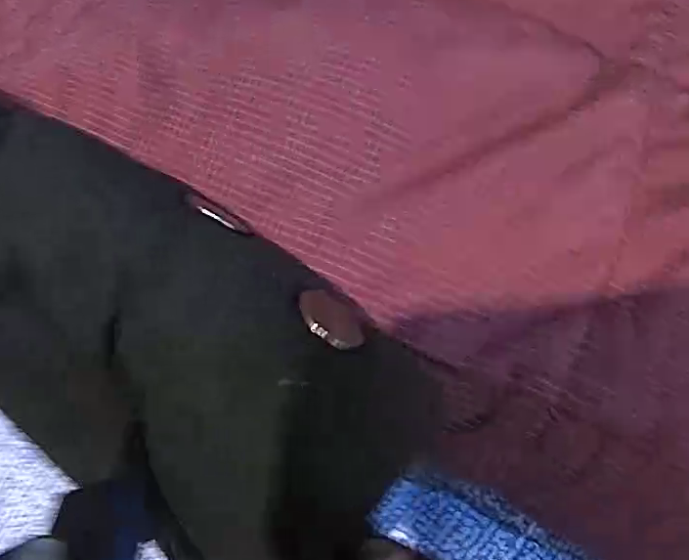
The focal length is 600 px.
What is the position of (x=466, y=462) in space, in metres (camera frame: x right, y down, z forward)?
(0.028, 0.040, 0.127)

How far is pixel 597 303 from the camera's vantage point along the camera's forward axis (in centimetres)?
13.0

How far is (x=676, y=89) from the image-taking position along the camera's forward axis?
0.452 ft

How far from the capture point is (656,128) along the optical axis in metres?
0.137

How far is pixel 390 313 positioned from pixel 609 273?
0.176 ft

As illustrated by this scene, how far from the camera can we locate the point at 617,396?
0.124m

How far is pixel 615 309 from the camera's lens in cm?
12.9

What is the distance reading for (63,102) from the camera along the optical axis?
0.159 meters

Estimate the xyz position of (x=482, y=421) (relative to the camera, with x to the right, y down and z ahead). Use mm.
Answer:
(31, 31, 128)

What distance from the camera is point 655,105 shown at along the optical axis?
0.138 metres

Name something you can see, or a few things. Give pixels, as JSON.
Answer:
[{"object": "maroon quilt", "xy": [405, 43]}]

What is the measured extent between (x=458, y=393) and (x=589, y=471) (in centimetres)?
3.6

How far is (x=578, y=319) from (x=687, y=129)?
60 mm

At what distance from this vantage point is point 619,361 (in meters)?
0.126
